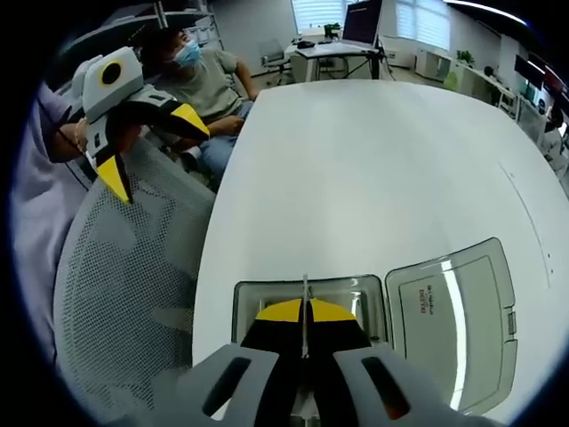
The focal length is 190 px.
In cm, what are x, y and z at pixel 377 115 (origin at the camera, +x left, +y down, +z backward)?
(-17.0, -22.0, -33.7)

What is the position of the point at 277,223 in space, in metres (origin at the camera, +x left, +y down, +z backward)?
(0.025, 0.008, -0.223)

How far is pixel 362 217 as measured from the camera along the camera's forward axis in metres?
0.210

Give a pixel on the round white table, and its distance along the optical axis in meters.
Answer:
(373,169), 0.249 meters

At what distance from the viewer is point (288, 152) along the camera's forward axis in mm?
296

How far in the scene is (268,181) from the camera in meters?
0.264

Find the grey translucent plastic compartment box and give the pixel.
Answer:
(314, 289)

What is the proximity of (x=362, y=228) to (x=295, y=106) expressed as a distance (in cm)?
35.6

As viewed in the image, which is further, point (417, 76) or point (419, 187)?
point (417, 76)

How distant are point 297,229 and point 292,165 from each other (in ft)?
0.359

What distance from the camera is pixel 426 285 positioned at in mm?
115

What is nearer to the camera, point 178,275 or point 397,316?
point 397,316

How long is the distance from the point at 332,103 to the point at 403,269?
408 mm

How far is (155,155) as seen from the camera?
19.1 centimetres

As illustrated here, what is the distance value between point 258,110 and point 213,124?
0.448 m

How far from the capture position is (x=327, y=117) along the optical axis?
1.142 ft

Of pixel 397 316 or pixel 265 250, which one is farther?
pixel 265 250

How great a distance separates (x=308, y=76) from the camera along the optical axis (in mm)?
1566

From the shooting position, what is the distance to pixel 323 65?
2.224 metres
